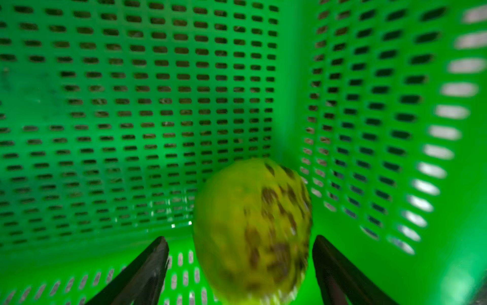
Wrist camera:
Input: The gripper should back off from the green basket located at (148,91); which way should it move sideways? Return JSON.
Output: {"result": "right"}
Input: Assuming the fruit located at (252,223) stays put, should the green basket located at (148,91) be carried down or up in the picture to reach it? Return JSON.
Output: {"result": "down"}
Input: For the fruit located at (252,223), the stationary target, which direction must the green basket located at (148,91) be moved horizontally in the image? Return JSON.
Output: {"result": "right"}
Input: Does a forward translation of 0.06 m leave the gripper's fingertips short of the point level with the green basket located at (148,91)? Return JSON.
Output: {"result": false}
